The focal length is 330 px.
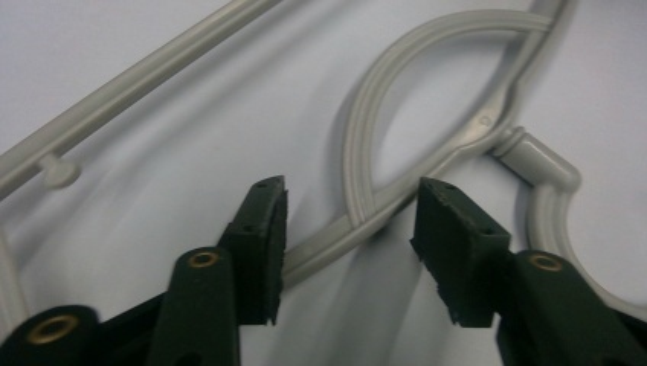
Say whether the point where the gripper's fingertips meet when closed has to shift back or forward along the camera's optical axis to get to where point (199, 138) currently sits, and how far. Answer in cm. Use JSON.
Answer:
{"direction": "forward", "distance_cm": 2.3}

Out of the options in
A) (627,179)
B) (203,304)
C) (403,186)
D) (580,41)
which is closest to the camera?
(203,304)

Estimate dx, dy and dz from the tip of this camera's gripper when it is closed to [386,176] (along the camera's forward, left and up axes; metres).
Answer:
(0.002, -0.012, 0.010)

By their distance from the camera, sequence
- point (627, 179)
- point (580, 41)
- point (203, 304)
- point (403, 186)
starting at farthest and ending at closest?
point (580, 41), point (627, 179), point (403, 186), point (203, 304)

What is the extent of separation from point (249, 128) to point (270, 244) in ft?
0.240

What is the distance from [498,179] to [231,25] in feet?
0.396

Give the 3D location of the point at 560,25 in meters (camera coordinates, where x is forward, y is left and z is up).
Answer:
(0.153, -0.110, 0.074)

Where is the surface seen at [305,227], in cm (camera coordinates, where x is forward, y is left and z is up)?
(11.9, 0.6, -1.6)

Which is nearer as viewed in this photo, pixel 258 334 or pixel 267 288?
pixel 267 288

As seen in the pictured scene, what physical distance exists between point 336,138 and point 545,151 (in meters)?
0.078

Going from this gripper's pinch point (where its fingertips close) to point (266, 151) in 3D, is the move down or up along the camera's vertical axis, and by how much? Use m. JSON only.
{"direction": "up", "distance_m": 0.020}

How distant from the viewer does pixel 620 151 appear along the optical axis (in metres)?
0.130

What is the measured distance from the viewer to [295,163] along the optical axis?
0.130 meters

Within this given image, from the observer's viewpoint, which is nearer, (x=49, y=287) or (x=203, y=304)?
(x=203, y=304)

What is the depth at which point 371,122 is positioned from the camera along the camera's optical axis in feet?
0.375

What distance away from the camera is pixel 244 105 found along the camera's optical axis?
14.2cm

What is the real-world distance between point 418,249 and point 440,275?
16 millimetres

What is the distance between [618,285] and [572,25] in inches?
4.78

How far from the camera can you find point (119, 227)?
0.122 metres

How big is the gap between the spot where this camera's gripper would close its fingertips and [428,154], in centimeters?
3.1

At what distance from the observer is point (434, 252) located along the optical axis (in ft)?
0.276

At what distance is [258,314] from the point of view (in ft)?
0.239

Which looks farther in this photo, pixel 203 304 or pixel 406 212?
pixel 406 212

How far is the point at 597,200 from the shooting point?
122 millimetres

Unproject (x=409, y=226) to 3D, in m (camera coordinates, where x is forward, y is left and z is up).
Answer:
(0.102, -0.027, -0.013)

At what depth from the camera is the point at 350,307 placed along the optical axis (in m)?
0.109
